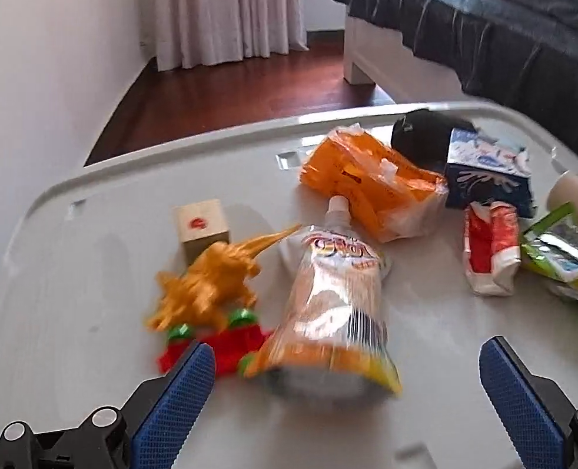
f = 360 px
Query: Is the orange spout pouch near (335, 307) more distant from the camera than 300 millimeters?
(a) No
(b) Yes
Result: (a) No
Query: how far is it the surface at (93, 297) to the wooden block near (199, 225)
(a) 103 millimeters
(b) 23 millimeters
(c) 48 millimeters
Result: (a) 103 millimeters
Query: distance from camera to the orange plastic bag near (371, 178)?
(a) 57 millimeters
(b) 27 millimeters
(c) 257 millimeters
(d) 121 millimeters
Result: (c) 257 millimeters
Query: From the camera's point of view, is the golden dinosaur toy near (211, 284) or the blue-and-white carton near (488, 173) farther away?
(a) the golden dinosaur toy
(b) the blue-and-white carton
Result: (b) the blue-and-white carton
